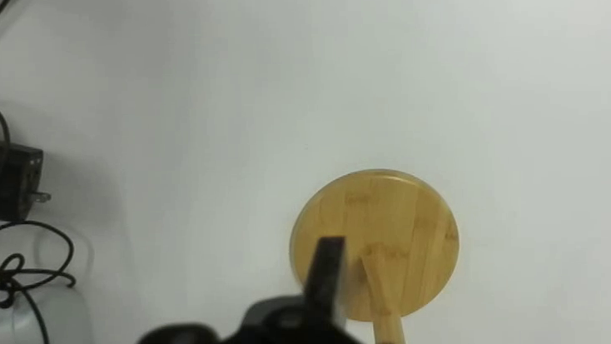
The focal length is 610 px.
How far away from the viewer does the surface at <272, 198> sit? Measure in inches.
Around 23.1 inches.

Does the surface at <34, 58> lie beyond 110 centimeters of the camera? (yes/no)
No.

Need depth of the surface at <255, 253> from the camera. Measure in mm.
It's about 609 millimeters away.

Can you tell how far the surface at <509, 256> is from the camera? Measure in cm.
60.2 centimeters from the camera.

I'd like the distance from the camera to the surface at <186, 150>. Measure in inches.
It's roughly 22.5 inches from the lens.

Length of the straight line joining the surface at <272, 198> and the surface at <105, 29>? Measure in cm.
Straight line: 20.2 centimeters.

